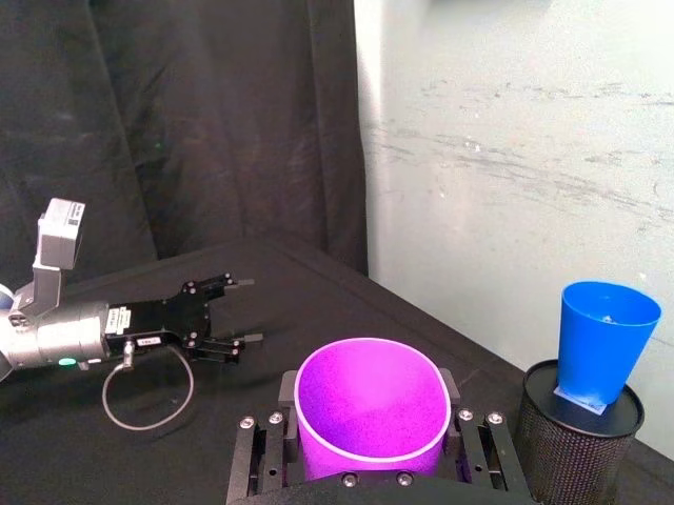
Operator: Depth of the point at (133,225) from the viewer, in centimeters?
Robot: approximately 78.1 cm
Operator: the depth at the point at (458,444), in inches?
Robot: approximately 5.5 in
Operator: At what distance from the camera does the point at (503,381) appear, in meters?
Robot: approximately 0.474 m
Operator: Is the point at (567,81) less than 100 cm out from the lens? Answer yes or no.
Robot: yes
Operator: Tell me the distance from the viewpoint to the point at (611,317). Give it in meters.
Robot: approximately 0.331 m
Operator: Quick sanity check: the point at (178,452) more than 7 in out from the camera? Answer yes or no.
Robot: yes
